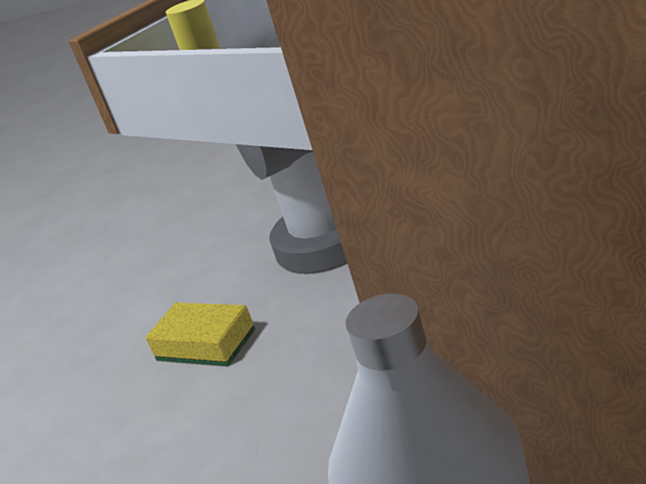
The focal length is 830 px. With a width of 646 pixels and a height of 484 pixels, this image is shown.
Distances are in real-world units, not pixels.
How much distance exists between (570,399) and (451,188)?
13.8 cm

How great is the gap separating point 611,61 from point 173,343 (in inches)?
25.27

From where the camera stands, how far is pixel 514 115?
0.38 metres

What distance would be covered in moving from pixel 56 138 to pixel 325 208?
0.93 meters

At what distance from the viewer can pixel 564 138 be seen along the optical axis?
368 mm

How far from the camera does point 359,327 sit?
1.094 feet

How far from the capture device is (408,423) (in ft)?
1.10

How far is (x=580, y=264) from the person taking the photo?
401mm

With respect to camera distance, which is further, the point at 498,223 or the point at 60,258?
the point at 60,258

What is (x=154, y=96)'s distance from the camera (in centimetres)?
58.5

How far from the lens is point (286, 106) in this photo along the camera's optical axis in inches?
19.97

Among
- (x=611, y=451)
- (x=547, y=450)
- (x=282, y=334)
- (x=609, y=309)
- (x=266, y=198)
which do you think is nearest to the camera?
(x=609, y=309)

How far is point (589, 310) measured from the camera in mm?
414

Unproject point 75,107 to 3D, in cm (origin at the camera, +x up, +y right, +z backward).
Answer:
(30.0, -55.3, -186.1)

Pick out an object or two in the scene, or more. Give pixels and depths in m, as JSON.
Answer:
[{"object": "sponge", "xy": [201, 333], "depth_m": 0.876}]

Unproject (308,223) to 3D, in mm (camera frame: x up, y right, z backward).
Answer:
(22, -17, -976)

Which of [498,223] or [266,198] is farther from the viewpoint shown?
[266,198]

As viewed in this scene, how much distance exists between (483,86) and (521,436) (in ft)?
0.75
